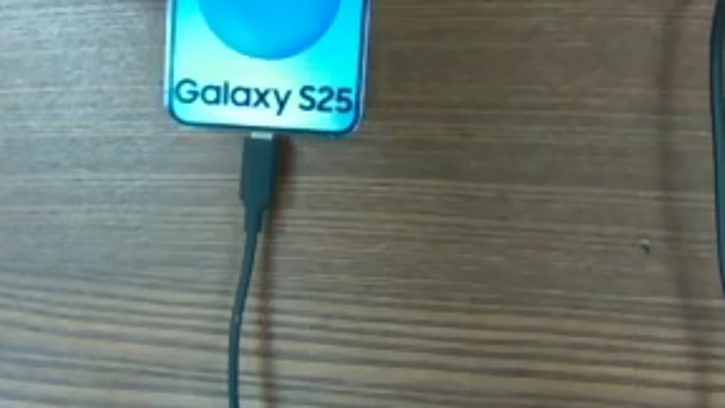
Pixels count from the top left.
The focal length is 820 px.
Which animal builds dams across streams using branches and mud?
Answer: The beaver
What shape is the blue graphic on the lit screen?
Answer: It looks round, like a circle cut off by the top of the photo.
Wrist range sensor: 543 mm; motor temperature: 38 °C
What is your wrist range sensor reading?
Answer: 543 mm
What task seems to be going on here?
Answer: It seems to involve plugging in or unplugging a phone's charging cable.
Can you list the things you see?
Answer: A phone, a dark cable plugged into it, a wooden surface and a dark edge or cord at the right.
What is the distance between the phone at pixel 270,1 and the point at 680,258, measured point to point? Measure in mm. Digits only.
Answer: 165
